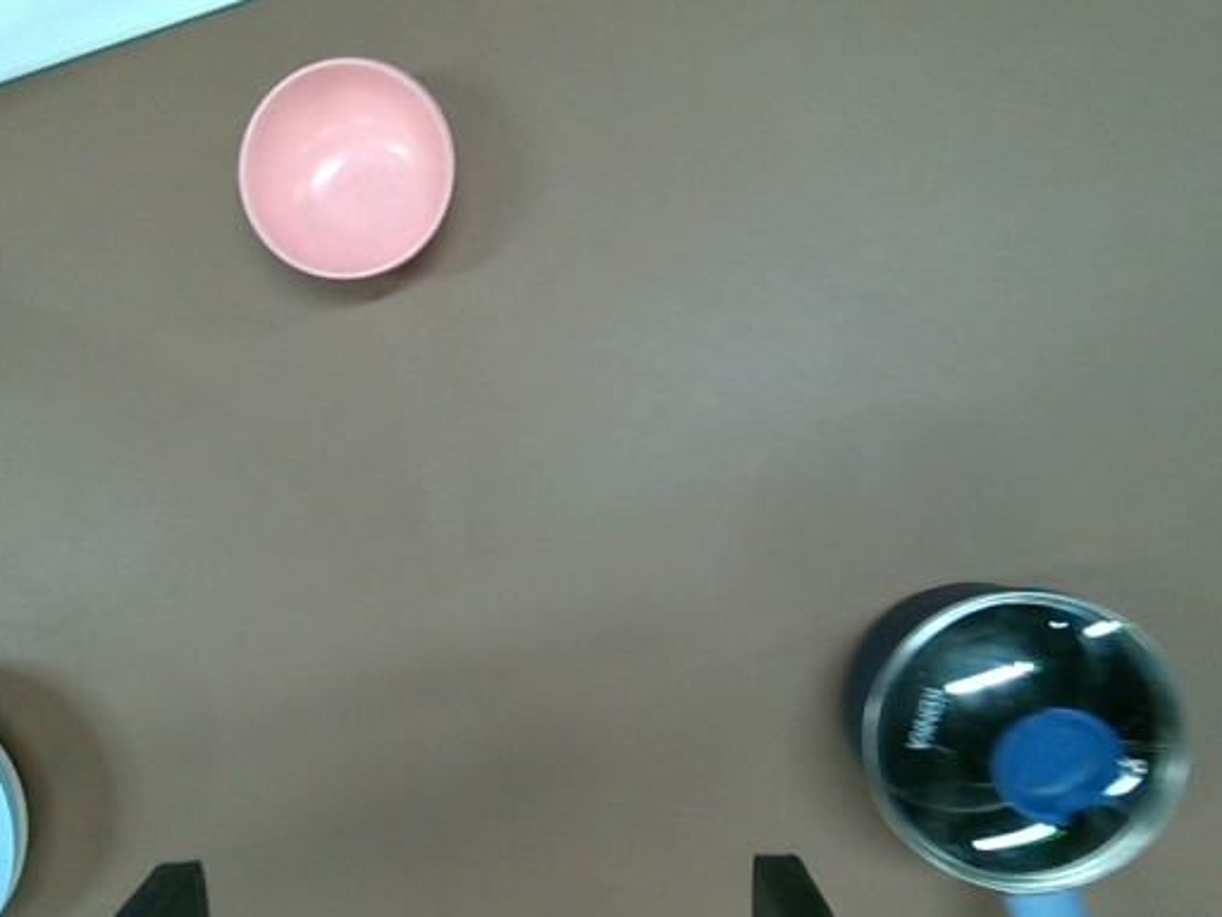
**Question:** Please say whether the pink plate seen at 349,142 is too wide for gripper fingers that open to 30 centimetres. Reply YES or NO.
**Answer:** NO.

**Question:** Should the pink plate seen at 349,142 be slid right or left to be centred horizontally, assuming the camera doesn't move?
**Answer:** Right.

